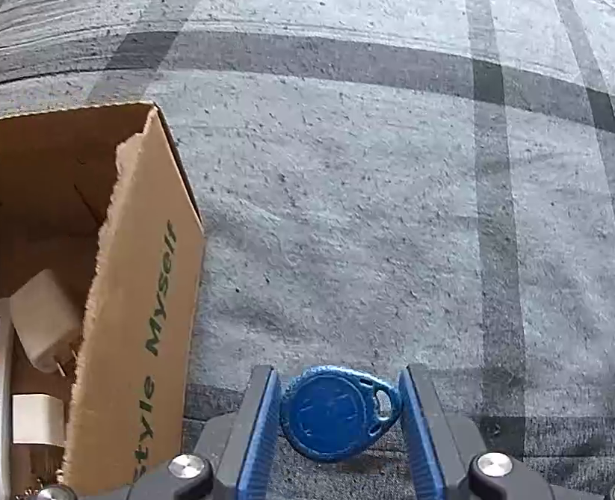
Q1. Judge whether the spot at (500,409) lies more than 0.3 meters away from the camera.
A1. no

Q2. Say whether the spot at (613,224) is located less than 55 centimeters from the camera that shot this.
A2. yes

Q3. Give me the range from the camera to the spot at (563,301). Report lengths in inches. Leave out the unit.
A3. 10.4

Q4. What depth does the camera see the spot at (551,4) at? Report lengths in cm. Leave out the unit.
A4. 42.0

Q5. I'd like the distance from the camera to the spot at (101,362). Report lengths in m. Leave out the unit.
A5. 0.149

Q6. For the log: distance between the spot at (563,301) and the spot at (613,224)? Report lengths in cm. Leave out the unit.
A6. 8.7

